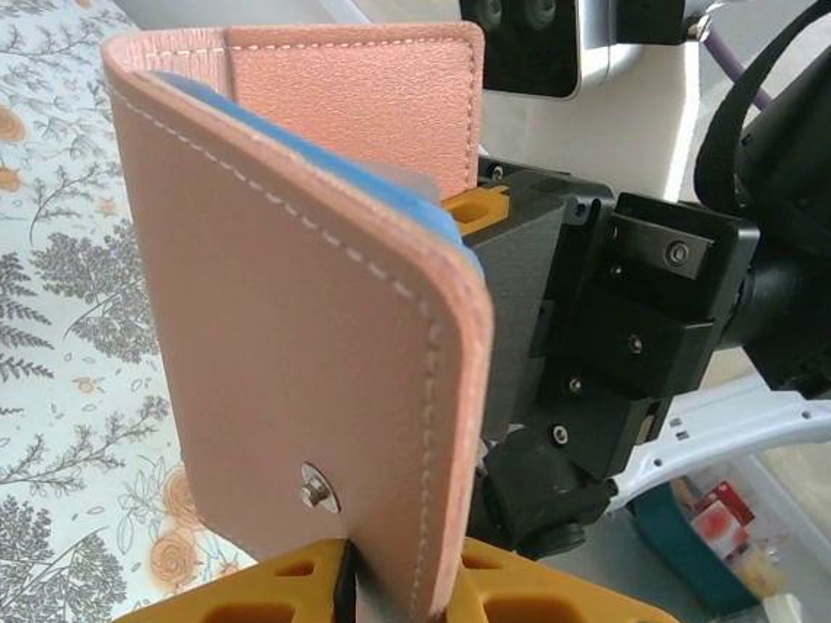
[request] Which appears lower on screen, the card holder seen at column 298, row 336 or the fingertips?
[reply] The fingertips
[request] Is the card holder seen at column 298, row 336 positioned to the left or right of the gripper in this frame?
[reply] Left
